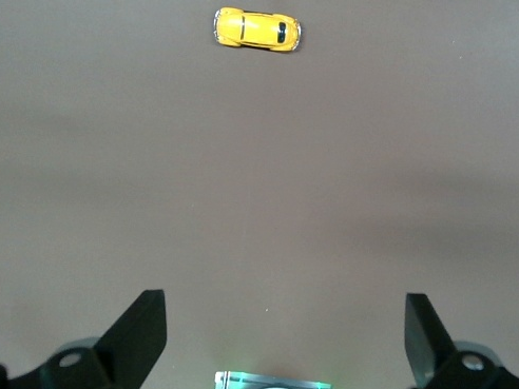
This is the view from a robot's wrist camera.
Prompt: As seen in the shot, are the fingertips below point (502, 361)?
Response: no

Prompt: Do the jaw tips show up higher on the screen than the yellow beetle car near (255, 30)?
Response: no

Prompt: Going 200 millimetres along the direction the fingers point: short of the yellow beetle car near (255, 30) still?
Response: yes

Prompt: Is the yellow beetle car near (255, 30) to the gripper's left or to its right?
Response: left

